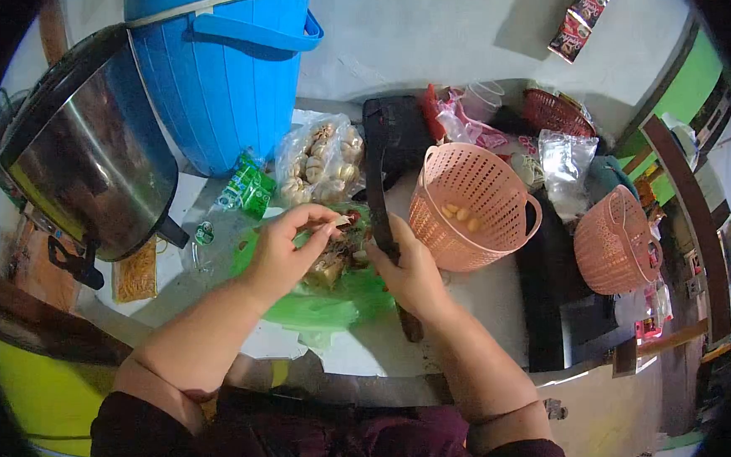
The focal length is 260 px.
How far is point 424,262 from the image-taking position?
0.946 feet

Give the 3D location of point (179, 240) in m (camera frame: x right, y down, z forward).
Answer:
(-0.303, 0.018, 0.339)

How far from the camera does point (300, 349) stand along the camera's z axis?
30.5cm

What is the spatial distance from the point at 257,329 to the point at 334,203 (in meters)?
0.216

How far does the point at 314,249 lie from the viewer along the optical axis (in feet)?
0.911

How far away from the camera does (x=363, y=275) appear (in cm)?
35.8

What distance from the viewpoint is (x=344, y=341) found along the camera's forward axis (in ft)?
1.043

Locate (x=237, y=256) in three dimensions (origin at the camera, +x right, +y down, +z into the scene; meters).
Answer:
(-0.178, 0.037, 0.324)

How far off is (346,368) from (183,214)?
35.9 cm

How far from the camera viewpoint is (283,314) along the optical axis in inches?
12.25

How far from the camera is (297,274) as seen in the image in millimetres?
268

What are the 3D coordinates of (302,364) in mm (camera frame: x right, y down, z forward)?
(-83, 178, 298)

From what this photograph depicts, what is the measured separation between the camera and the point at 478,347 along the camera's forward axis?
0.889 feet

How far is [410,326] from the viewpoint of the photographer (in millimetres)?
318
